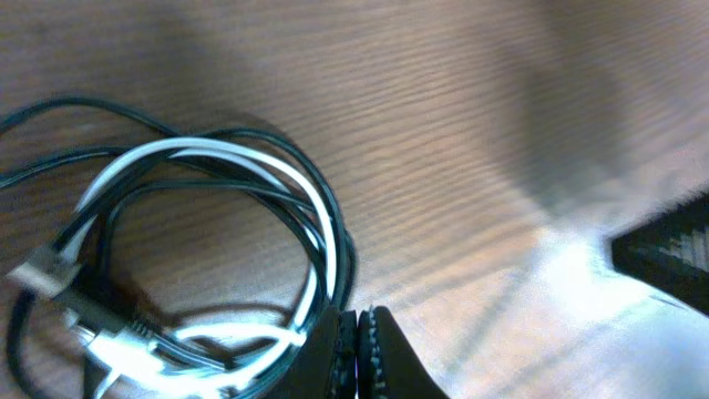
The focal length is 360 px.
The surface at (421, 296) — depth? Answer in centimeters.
17.7cm

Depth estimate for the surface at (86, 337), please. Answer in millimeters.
121mm

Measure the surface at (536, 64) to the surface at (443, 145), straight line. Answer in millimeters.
91mm

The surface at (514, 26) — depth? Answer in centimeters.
21.4cm

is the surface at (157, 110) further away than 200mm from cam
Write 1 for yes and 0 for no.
0

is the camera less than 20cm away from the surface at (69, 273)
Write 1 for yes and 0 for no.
1

